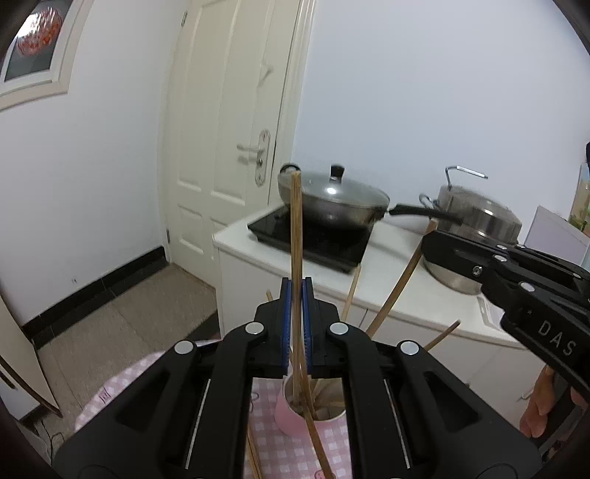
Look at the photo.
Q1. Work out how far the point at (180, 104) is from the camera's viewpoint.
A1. approx. 107.9 cm

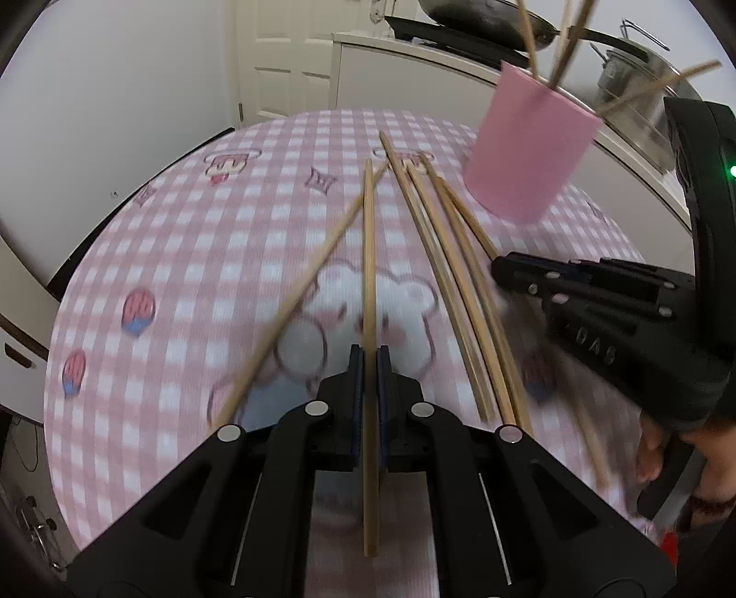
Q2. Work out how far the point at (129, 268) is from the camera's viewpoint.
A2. approx. 13.6 cm

